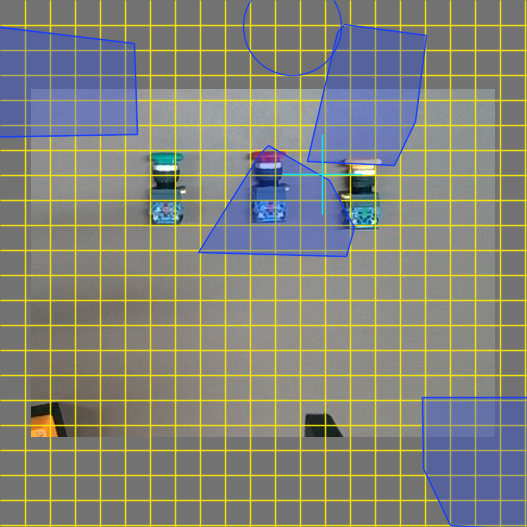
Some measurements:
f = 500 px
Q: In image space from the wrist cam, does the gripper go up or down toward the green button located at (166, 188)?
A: up
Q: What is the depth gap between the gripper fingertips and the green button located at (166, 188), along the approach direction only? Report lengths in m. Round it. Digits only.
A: 0.39
